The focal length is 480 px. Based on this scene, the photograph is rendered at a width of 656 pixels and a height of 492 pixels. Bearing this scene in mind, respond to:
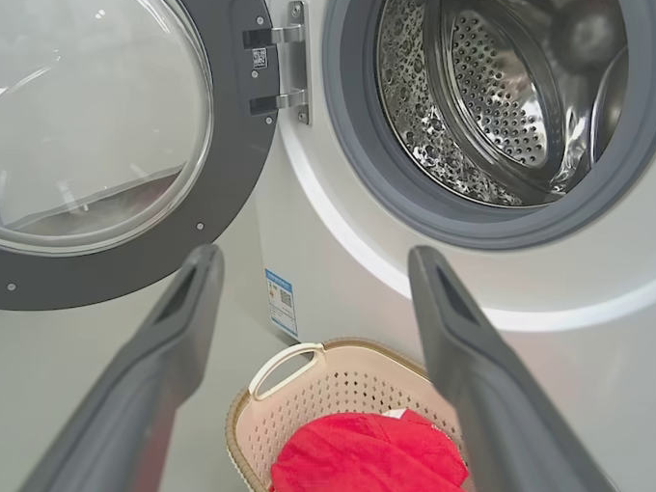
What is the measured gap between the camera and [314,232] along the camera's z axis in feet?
1.96

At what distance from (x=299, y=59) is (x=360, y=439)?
1.334ft

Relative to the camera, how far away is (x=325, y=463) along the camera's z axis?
499 millimetres

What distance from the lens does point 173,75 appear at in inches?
16.63

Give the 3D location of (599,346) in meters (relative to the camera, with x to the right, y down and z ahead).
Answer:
(0.217, 0.081, 0.401)

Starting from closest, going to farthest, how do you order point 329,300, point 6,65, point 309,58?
point 6,65
point 309,58
point 329,300

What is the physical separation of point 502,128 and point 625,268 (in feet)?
1.34

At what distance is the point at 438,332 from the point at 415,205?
426 millimetres

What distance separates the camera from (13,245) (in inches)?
16.36

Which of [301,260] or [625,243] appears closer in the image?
[625,243]

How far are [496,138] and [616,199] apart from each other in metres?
0.43

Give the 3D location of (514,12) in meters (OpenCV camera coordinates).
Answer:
(0.261, -0.329, 0.662)

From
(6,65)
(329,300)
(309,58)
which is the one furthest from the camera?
(329,300)

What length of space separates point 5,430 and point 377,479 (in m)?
0.51

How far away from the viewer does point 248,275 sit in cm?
93.3

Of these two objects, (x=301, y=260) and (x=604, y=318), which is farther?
(x=301, y=260)

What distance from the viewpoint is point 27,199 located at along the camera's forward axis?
398 mm

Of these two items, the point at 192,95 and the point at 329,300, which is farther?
the point at 329,300

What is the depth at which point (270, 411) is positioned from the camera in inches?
20.67

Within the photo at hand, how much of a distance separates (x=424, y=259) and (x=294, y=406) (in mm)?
494

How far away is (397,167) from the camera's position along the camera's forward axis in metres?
0.53

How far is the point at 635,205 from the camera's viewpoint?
0.35m

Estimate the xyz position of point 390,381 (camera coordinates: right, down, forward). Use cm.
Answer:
(7.0, 15.7, 57.2)
